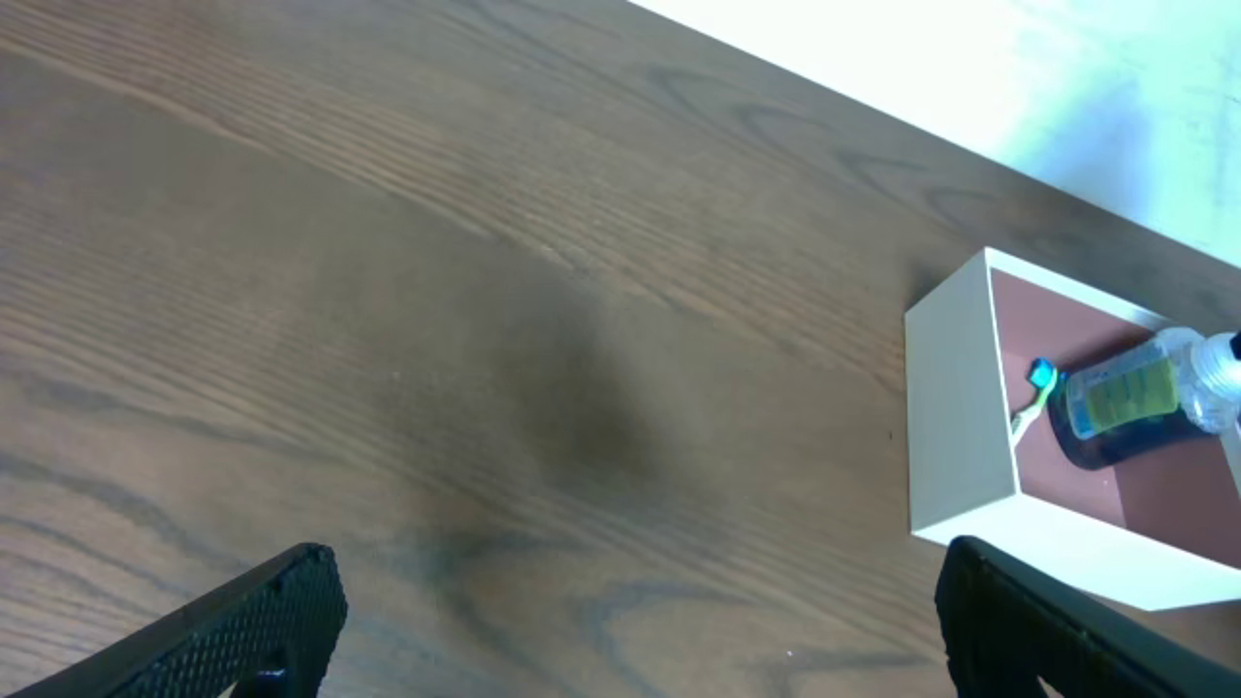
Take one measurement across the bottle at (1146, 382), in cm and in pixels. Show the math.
Physical span ≈ 7.0 cm
Opposite edges: (1136, 348), (1165, 444)
Apparent span = √((1165 - 1136)² + (444 - 348)²) = 100 px
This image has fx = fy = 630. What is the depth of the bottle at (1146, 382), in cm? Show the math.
Distance = focal length · physical span / apparent span = 630 · 7.0 / 100 = 44.1 cm
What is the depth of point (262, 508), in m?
0.320
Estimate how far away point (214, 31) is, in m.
0.462
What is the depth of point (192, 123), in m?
0.418
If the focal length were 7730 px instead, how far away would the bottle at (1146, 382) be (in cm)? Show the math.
Distance = focal length · physical span / apparent span = 7730 · 7.0 / 100 = 541.1 cm
